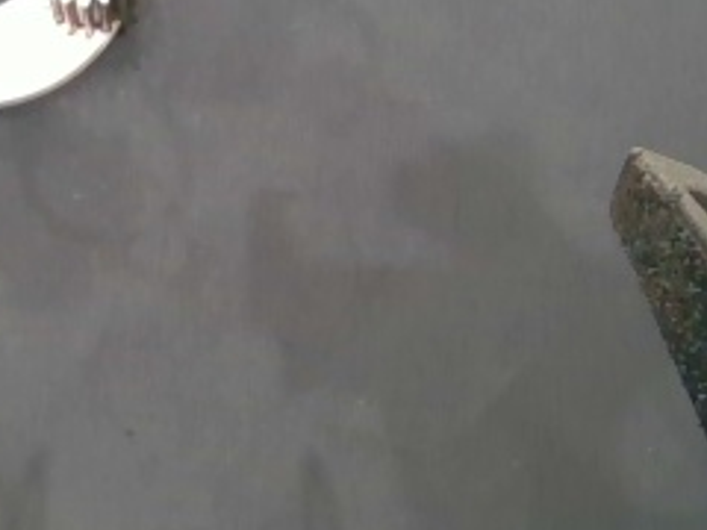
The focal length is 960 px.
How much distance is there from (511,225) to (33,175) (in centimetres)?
19.8

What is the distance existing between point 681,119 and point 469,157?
9.2 cm

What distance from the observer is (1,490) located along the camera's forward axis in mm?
350

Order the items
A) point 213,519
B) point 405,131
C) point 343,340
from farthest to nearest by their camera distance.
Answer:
point 405,131
point 343,340
point 213,519

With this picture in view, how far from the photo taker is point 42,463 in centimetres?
35.5

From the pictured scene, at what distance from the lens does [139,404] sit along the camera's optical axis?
1.205ft

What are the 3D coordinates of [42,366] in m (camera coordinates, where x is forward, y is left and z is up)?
(0.364, 0.123, -0.041)

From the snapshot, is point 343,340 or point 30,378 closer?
point 30,378

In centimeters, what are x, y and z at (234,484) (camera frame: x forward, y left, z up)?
(36.6, 4.7, -8.4)

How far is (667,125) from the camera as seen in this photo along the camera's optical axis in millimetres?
434

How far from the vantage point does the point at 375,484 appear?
0.376 metres

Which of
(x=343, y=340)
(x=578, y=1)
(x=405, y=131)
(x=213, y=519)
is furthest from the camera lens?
(x=578, y=1)

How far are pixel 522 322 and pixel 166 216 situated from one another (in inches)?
5.84

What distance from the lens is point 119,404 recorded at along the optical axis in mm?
366

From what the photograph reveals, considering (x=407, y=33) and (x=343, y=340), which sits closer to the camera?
(x=343, y=340)

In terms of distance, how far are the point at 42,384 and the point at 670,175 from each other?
292 mm

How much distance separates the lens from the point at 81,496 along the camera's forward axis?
355 millimetres

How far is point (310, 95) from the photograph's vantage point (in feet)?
1.352

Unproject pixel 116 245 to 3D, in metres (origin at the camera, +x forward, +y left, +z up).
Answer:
(0.381, 0.097, 0.008)

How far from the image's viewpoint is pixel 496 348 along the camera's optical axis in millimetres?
397

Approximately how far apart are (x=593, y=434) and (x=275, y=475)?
12.3cm

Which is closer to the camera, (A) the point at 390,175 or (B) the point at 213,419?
(B) the point at 213,419

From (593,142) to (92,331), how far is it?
223 mm
